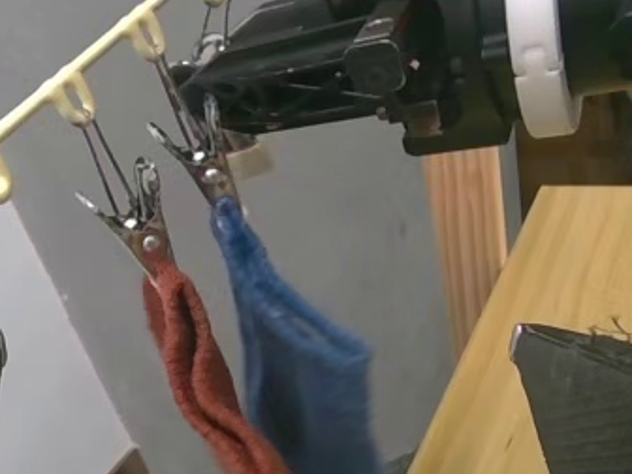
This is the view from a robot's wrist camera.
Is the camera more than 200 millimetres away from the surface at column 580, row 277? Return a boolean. true
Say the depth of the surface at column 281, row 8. 213 millimetres
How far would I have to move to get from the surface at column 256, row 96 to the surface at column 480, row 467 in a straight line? 260 millimetres
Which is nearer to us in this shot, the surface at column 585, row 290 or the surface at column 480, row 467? the surface at column 480, row 467
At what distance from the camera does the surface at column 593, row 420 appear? 90 millimetres
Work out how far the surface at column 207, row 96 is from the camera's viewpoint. 212 millimetres
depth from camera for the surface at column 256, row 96 207 millimetres
